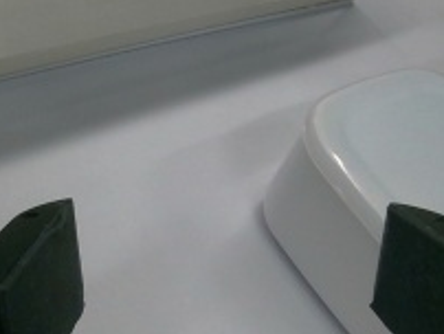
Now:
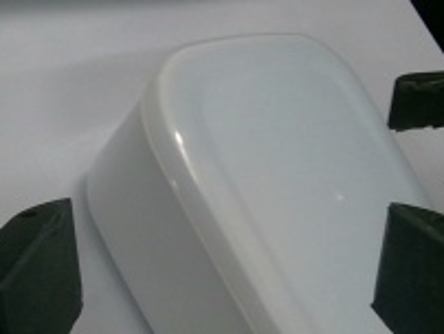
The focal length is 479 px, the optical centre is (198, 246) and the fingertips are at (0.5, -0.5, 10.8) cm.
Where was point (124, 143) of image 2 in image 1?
[290, 171]
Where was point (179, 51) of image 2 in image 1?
[323, 99]
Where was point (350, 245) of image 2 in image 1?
out of view
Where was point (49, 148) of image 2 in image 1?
[231, 189]
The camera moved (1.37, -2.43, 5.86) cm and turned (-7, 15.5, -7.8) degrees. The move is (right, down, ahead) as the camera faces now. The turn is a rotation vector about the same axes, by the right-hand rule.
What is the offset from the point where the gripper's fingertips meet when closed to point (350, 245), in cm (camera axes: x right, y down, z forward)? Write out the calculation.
In image 1: out of view, so can't triangulate
Depth ≈ 15.6 cm
Right of the camera = (x - centre x) · depth / focal length = (350 - 198) · 15.6 / 479 = 5.0 cm
Down from the camera = (y - centre y) · depth / focal length = (245 - 246) · 15.6 / 479 = 0.0 cm
Offset = (right, down, depth) - fingertips = (5.0, 0.0, 15.6) - (0.5, -0.5, 10.8) = (4.5, 0.5, 4.8) cm
Between the fingers? no
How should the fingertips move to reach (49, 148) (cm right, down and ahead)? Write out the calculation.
In image 1: (231, 189)
Lens distortion: small
With the camera's turn undone = (231, 189) rotated by (7, -15.5, 7.8) degrees = (112, 123)
Parallax in x = 112 - 49 = 63 px
Pixels from centre = 112 - 198 = -86 px
Depth = (focal length · move right - pixels from centre · move ahead) / parallax = (479 · 1.37 - (-86) · 5.86) / 63 = (656.23 - (-503.96)) / 63 = 1160.19 / 63 = 18.4 cm
Right of the camera = (x - centre x) · depth / focal length = (49 - 198) · 18.4 / 479 = -5.7 cm
Down from the camera = (y - centre y) · depth / focal length = (148 - 246) · 18.4 / 479 = -3.8 cm
Offset = (right, down, depth) - fingertips = (-5.7, -3.8, 18.4) - (0.5, -0.5, 10.8) = (-6.2, -3.3, 7.6) cm
Between the fingers? no
